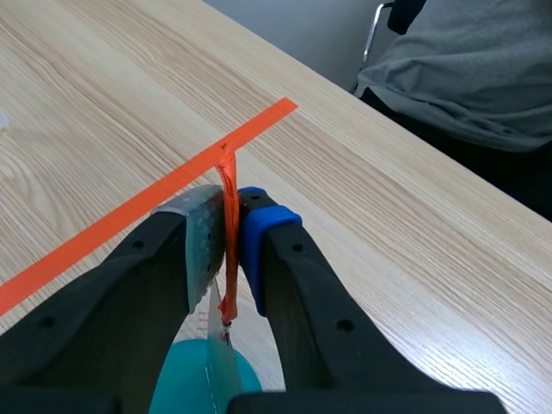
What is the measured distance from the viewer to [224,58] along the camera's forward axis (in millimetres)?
444

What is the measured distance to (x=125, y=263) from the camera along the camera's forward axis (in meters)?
0.08

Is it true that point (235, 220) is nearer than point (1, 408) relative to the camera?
No

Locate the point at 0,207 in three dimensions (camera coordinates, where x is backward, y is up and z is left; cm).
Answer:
(-30.2, 0.0, 21.8)

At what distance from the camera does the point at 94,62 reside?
0.41 m

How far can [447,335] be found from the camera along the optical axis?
0.30 metres

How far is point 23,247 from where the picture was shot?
28.7cm

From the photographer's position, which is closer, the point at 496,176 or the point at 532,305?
the point at 532,305

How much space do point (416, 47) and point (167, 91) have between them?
0.45m

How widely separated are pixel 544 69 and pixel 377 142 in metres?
0.29

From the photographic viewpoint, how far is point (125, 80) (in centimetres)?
40.0

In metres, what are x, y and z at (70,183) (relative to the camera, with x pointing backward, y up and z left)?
(-0.323, 0.019, 0.172)

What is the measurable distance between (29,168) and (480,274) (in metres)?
0.39

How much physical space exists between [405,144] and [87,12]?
403 millimetres

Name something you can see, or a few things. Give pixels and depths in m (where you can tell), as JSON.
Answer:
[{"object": "blue liquid", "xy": [190, 400], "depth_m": 0.220}, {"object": "orange-red string", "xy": [228, 256]}]

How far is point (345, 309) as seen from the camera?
71 millimetres

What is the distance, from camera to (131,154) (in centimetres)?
34.8
